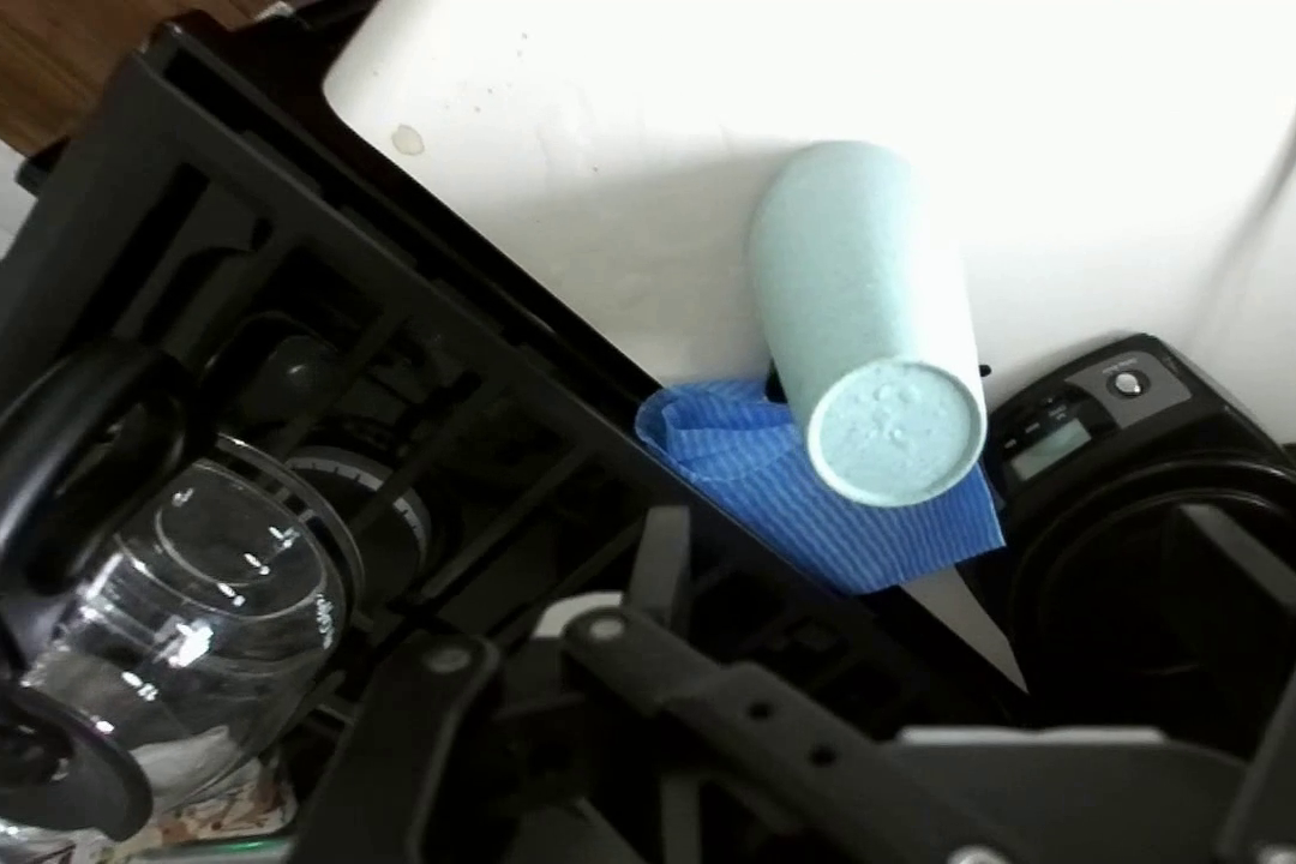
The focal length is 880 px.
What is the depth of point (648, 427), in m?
0.44
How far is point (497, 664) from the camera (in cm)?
10.8
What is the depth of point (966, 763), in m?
0.09
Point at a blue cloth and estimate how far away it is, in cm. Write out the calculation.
Location: (723, 436)
Opposite edges: (636, 423), (976, 554)
Size in pixels = √((976 − 636)² + (554 − 423)²) = 364 px
True size ≈ 18.2 cm
Depth = focal length × true size / size in pixels = 880 × 18.2 / 364 = 44.0 cm
